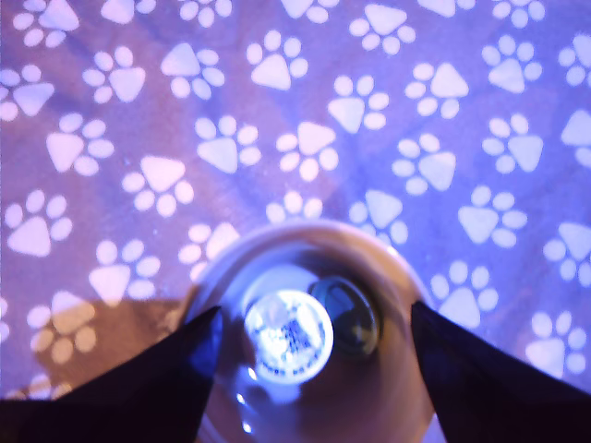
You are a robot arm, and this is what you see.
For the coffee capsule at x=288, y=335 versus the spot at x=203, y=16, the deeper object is the spot at x=203, y=16.
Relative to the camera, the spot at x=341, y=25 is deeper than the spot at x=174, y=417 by 133 mm.
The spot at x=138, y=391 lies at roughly 80 mm from the camera.
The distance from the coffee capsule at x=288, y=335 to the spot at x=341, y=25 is 168 mm.
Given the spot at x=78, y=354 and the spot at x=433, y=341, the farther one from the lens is the spot at x=78, y=354.
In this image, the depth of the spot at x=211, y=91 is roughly 218 mm.
